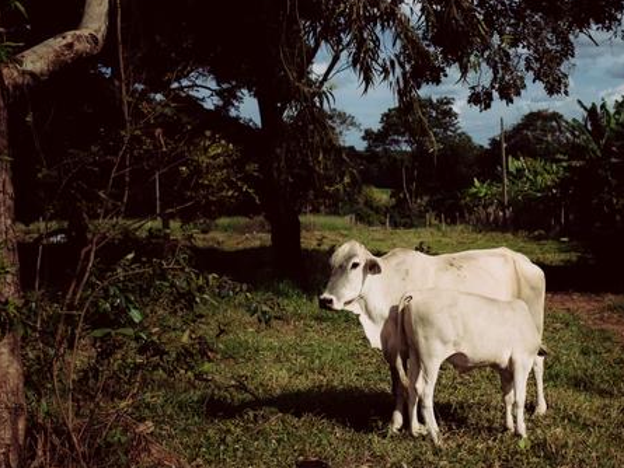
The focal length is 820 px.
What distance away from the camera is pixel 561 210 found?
99.0ft

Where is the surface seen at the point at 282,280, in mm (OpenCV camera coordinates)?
(-578, 925, 16250)

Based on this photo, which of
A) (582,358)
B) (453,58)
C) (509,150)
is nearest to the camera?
(582,358)

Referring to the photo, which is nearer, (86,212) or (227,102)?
(86,212)

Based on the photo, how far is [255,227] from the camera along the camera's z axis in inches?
1397

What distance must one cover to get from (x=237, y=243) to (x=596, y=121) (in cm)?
1202

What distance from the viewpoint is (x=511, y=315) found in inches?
268

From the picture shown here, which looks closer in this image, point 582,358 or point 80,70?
point 582,358

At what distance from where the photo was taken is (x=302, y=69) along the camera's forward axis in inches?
572

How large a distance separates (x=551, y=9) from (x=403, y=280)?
39.5 ft

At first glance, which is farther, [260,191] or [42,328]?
[260,191]

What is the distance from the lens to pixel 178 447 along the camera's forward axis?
21.2 ft

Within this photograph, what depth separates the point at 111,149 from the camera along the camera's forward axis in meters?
7.39

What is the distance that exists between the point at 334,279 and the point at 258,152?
38.5 feet

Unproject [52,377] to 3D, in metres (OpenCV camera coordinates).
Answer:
(-1.70, 0.94, 5.43)

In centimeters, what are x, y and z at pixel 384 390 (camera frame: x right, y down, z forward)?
(76, 163, 858)

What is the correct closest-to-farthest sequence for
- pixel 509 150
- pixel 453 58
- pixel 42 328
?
pixel 42 328, pixel 453 58, pixel 509 150

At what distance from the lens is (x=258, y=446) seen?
6637 mm

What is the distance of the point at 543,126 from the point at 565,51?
162 ft

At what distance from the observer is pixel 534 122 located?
6601 centimetres

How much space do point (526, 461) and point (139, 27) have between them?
227 inches

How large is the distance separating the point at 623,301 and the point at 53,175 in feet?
40.0

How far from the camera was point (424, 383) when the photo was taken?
6.63 metres
